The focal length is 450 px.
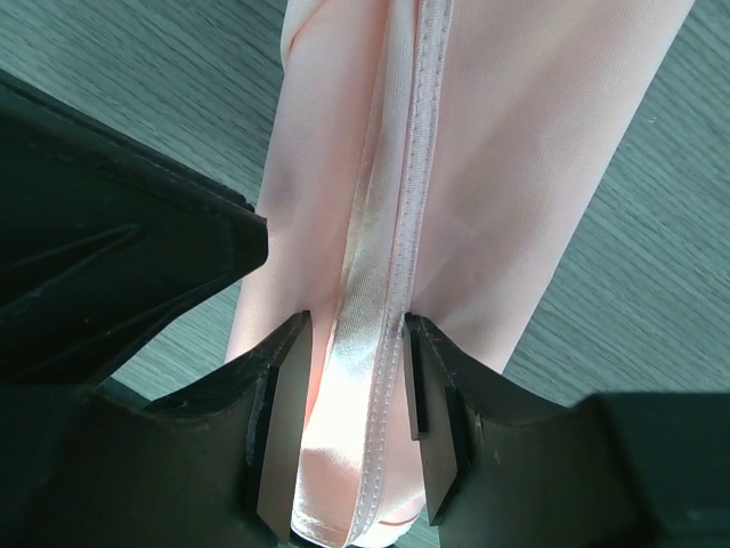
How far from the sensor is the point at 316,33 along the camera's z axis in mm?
112

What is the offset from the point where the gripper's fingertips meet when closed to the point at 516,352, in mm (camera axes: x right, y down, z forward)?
(55, 9, 6)

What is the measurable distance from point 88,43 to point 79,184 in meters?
0.089

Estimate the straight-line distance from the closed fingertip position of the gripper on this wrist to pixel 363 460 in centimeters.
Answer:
4.9

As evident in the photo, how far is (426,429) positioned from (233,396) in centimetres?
5.2

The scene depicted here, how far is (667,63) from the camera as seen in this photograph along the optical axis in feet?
0.357

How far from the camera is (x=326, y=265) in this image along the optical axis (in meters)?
0.139

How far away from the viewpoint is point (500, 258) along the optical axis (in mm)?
131

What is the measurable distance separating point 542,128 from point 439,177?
29 mm

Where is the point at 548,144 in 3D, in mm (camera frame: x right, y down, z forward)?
(48, -34, 117)

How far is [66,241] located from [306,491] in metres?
0.138

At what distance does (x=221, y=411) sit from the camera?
67 mm

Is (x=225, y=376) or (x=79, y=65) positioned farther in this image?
(x=79, y=65)

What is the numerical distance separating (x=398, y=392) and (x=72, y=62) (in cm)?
14.5

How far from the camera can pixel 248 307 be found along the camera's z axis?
14.9cm

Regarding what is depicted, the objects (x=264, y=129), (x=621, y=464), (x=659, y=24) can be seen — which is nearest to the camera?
(x=621, y=464)

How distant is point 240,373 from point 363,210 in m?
0.060

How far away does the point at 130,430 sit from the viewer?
1.68 inches

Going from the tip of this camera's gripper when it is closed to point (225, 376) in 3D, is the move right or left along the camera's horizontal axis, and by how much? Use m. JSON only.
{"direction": "left", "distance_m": 0.026}

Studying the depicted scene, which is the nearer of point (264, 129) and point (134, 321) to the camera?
point (134, 321)

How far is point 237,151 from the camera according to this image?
139mm

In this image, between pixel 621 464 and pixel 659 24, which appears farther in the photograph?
pixel 659 24

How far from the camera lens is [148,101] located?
136 mm

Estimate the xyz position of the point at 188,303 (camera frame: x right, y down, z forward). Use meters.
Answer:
(-0.040, 0.007, 0.100)

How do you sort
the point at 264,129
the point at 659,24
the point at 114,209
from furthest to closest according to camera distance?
the point at 264,129
the point at 659,24
the point at 114,209

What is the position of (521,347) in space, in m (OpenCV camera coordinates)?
(0.054, 0.026, 0.154)

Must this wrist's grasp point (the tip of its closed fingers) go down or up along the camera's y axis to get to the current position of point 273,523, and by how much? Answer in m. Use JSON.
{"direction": "down", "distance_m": 0.033}
